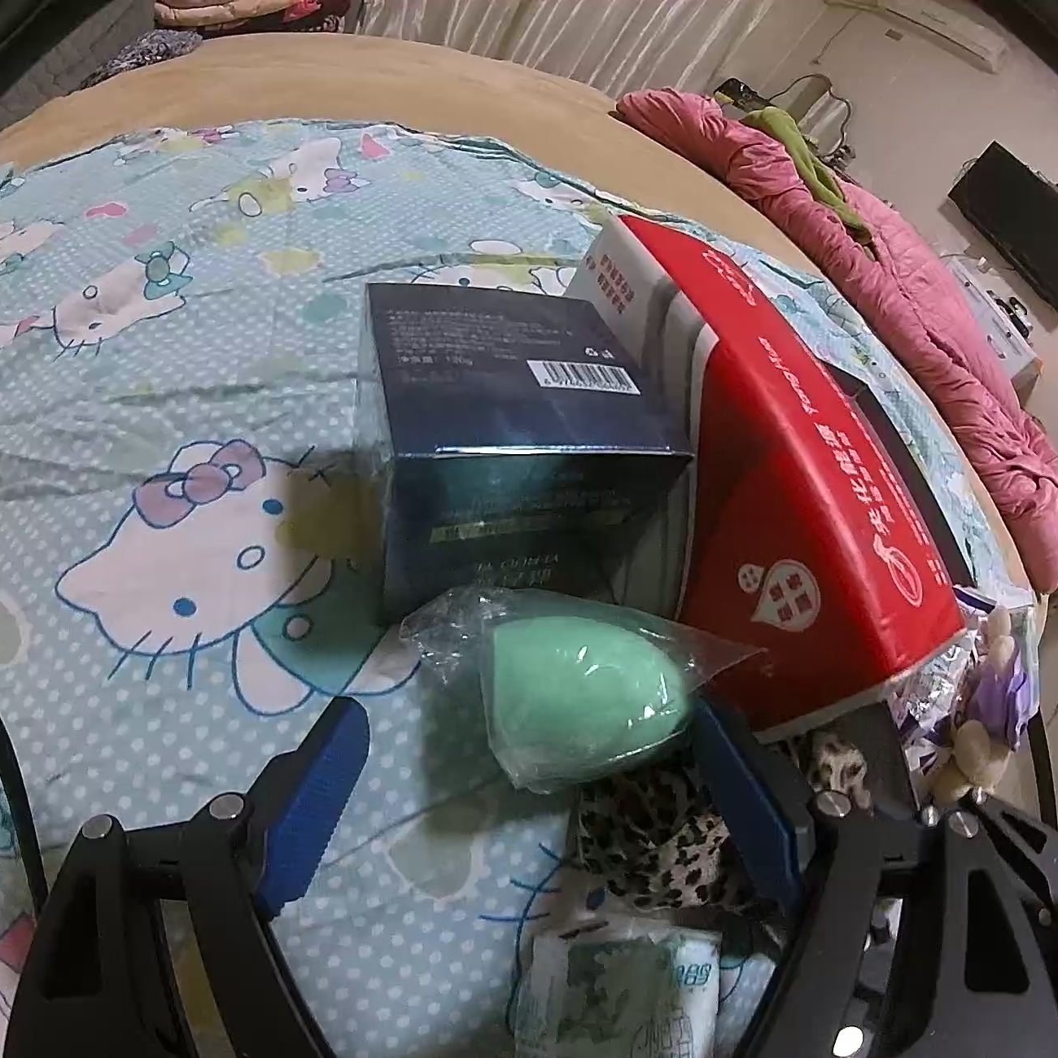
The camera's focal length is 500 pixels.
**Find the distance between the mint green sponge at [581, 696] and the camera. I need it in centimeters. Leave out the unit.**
10.3

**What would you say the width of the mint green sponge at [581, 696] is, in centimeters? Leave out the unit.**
4.5

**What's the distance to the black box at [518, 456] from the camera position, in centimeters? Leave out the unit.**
10.1

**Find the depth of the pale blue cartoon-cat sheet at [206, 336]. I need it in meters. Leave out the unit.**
0.154

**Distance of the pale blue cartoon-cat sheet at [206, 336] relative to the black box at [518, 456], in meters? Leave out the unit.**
0.156

